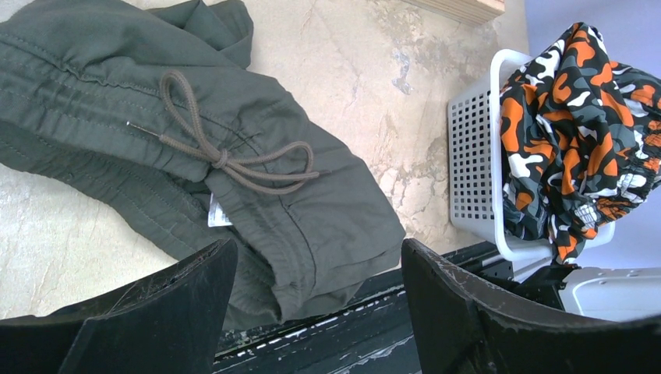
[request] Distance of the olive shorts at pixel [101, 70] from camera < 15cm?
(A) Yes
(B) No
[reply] B
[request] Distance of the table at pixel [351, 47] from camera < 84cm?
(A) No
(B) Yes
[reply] B
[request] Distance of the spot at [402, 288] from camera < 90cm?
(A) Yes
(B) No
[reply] A
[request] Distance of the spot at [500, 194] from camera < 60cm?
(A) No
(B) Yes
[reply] B
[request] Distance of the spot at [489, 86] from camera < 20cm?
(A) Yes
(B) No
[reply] B
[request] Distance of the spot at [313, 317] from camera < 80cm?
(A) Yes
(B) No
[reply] A
